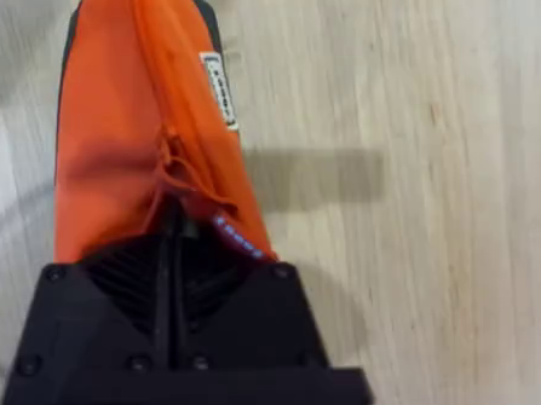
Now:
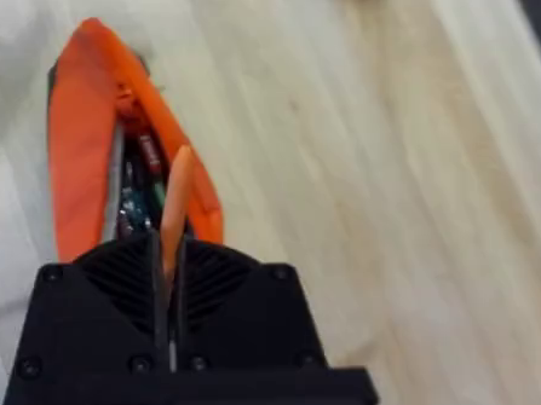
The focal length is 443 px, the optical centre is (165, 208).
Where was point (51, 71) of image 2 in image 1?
[73, 18]
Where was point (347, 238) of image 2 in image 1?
[451, 315]
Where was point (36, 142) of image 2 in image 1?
[46, 111]
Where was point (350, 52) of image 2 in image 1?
out of view
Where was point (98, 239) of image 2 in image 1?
hidden
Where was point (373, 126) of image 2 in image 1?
out of view
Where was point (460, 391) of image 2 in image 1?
out of view
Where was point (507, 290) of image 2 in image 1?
out of view
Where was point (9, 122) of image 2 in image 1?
[13, 79]
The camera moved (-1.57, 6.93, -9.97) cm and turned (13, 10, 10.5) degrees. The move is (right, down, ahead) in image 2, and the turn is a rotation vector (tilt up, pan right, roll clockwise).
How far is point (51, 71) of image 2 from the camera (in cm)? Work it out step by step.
Match in image 1: (73, 18)
Lens distortion: small
With the camera's turn undone = (73, 18) rotated by (-13, -10, -10.5) degrees = (-27, 147)
Disparity in x = -27 - 51 = -78 px
Pixels from centre = -27 - 165 = -192 px
Depth = (focal length * move right - pixels from centre * move ahead) / disparity = (443 * (-1.57) - (-192) * (-9.97)) / (-78) = (-695.51 - 1914.24) / (-78) = -2609.75 / (-78) = 33.5 cm
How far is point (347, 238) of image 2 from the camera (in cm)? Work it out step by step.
Match in image 1: (451, 315)
Lens distortion: small
With the camera's turn undone = (451, 315) rotated by (-13, -10, -10.5) degrees = (389, 365)
Disparity in y = 365 - 238 = 127 px
Pixels from centre = 365 - 208 = 157 px
Depth = (focal length * move down - pixels from centre * move ahead) / disparity = (443 * 6.93 - 157 * (-9.97)) / 127 = (3069.99 - (-1565.29)) / 127 = 4635.28 / 127 = 36.5 cm
